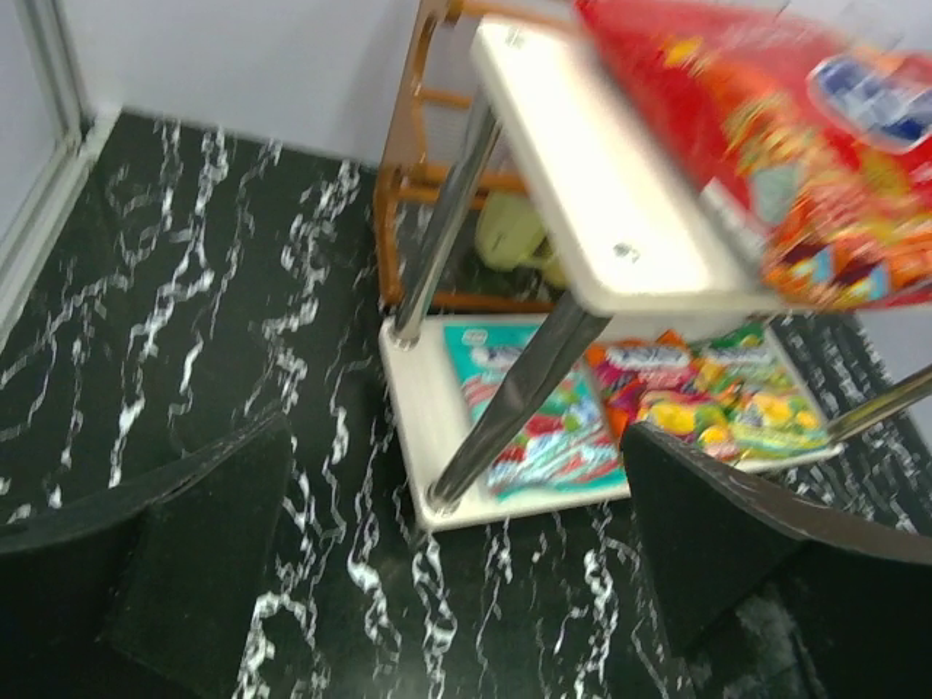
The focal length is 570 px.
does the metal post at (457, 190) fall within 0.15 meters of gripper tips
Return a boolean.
False

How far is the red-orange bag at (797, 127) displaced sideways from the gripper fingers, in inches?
5.4 inches to the right.

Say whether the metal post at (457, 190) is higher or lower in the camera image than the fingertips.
Higher.

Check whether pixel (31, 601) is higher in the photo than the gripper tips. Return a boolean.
False.

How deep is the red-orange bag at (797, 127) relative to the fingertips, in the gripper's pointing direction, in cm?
14.3 centimeters.

